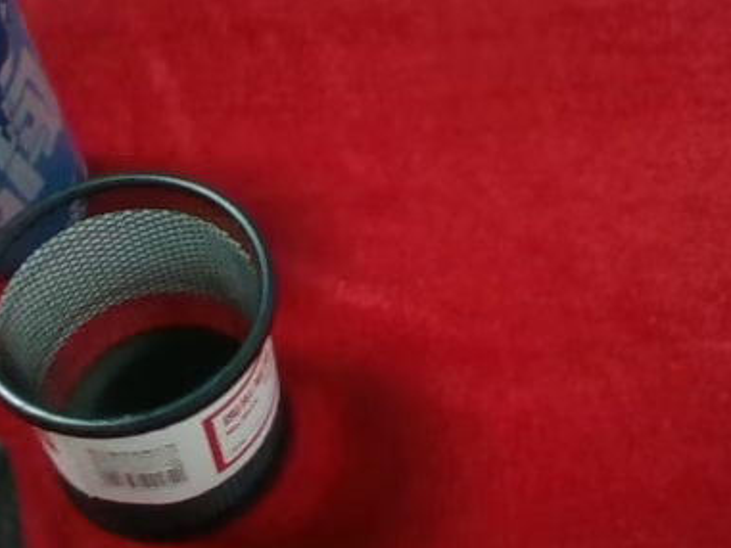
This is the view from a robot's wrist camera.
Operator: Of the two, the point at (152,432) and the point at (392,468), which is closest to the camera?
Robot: the point at (152,432)
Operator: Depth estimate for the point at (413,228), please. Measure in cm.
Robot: roughly 47.2 centimeters
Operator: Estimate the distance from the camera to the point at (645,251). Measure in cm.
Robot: roughly 46.5 centimeters
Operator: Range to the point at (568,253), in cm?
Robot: roughly 46.5 centimeters
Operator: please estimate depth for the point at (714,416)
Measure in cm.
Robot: roughly 42.5 centimeters
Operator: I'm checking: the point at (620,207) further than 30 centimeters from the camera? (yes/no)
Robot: yes
